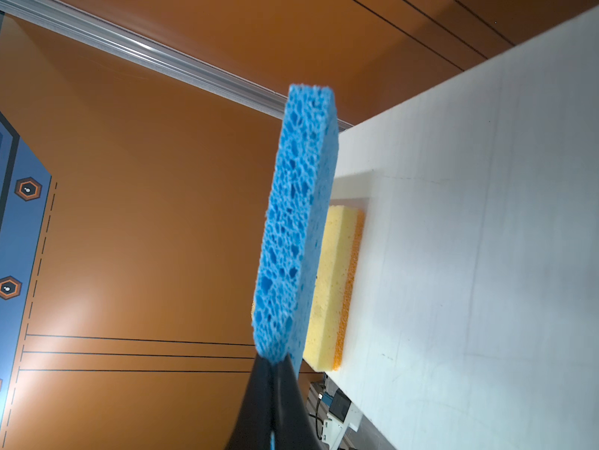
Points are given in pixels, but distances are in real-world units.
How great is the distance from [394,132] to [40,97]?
0.690m

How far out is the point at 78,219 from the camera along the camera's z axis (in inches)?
20.03

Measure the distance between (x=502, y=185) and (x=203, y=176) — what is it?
0.608m

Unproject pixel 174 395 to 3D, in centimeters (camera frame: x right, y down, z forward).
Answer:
(-32.8, 41.5, 63.5)

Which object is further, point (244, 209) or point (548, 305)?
point (244, 209)

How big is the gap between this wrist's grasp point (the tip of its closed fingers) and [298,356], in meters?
0.012

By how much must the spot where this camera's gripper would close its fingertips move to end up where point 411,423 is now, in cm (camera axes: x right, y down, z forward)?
(6.9, 4.8, 4.5)

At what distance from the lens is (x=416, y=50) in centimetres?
43.6

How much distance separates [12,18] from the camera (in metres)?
0.432

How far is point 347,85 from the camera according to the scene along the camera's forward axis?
0.567 metres

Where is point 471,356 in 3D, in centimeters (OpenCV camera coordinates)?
(7.5, 5.4, 12.2)

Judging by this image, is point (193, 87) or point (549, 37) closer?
point (549, 37)

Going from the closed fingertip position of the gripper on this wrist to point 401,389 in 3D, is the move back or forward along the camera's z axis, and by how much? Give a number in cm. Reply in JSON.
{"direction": "forward", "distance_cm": 5.4}

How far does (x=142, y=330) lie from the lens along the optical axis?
0.587 metres

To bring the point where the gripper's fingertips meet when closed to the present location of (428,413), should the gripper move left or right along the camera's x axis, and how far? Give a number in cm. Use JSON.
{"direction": "right", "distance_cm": 7.4}

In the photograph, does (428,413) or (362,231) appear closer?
(428,413)

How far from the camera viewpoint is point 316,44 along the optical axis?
1.498ft

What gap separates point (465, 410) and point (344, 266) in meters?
0.094

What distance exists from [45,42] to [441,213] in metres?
0.763

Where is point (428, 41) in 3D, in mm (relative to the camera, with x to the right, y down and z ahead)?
(202, -272, 416)

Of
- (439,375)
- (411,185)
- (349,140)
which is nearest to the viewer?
(439,375)

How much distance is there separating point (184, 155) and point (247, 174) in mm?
166

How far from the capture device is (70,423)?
1.765 feet

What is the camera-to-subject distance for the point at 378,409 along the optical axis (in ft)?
0.523

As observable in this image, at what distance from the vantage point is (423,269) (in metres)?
0.150

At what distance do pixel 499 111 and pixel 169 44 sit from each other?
0.636 metres

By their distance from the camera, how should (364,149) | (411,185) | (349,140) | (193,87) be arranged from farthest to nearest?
(193,87)
(349,140)
(364,149)
(411,185)
